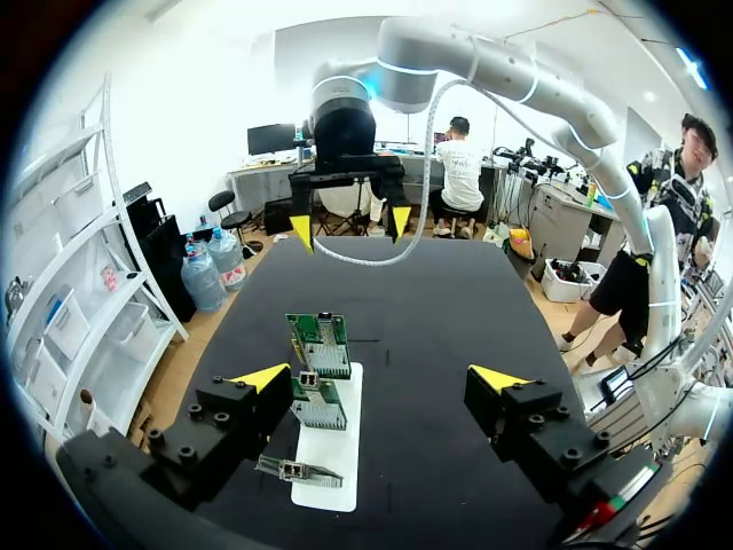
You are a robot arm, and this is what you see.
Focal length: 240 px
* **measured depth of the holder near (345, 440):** 10 inches
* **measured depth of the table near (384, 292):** 20 inches
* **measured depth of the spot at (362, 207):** 68 inches
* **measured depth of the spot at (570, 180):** 81 inches
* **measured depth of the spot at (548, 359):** 14 inches
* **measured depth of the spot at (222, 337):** 15 inches
